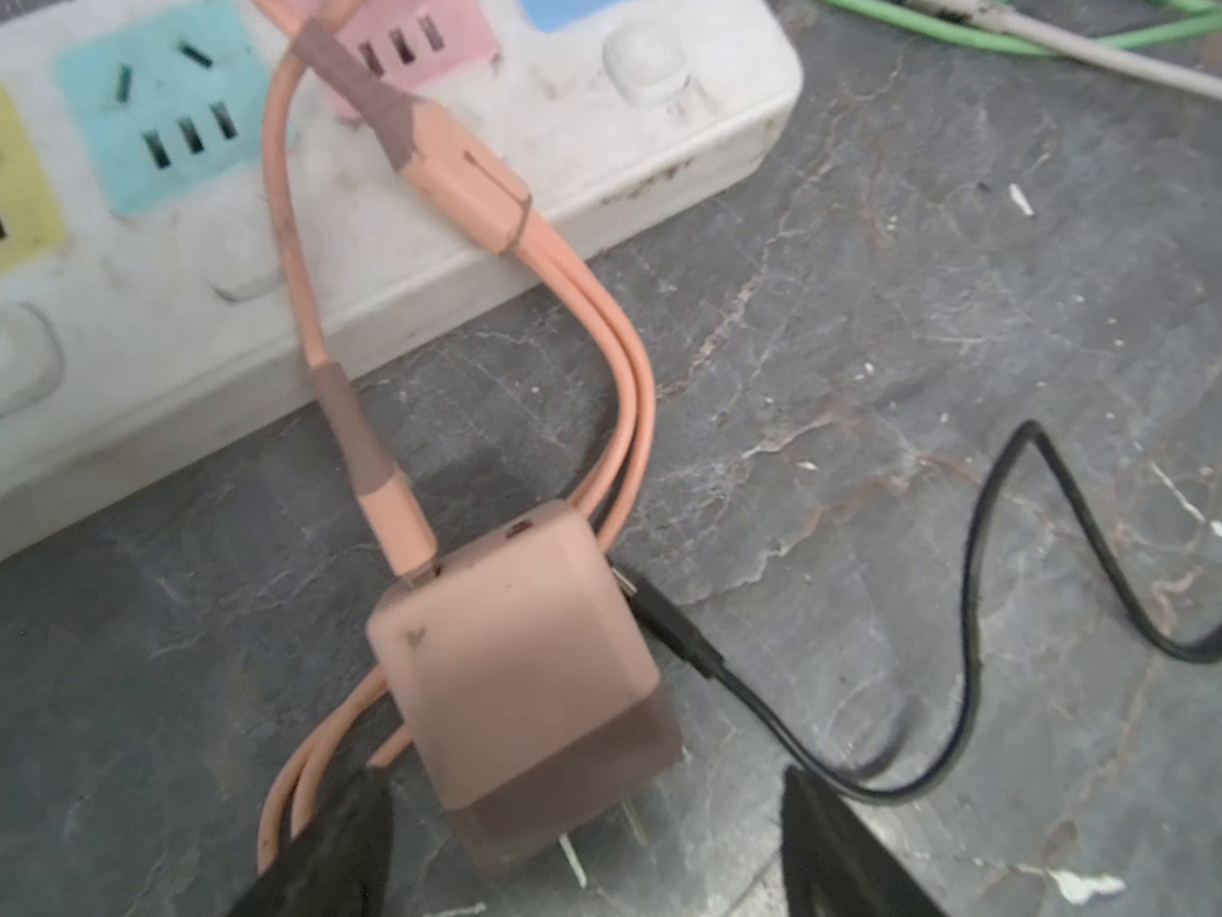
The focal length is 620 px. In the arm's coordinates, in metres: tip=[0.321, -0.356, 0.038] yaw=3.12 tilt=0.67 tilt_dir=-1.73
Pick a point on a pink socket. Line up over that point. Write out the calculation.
Pink socket: pixel (418, 30)
Spot straight below the gripper: (582, 772)
Error right in the image: about -0.032 m
Error up in the image: about 0.128 m
Image right, in the arm's axes = (cos(yaw), sin(yaw)) = (cos(3.12), sin(3.12)) = (-1.000, 0.022)
Image up, in the arm's axes = (-sin(yaw), cos(yaw)) = (-0.022, -1.000)
Move = error right * image right + error up * image up = -0.032 * (-1.000, 0.022) + 0.128 * (-0.022, -1.000) = (0.029, -0.129) m
Goal = tip + move = (0.321, -0.356) + (0.029, -0.129) = (0.350, -0.485) m
Distance to move = sqrt(0.029^2 + (-0.129)^2) = 0.132 m
Lined up to begin with (within 0.02 m)? 0.132 >= 0.02, so no
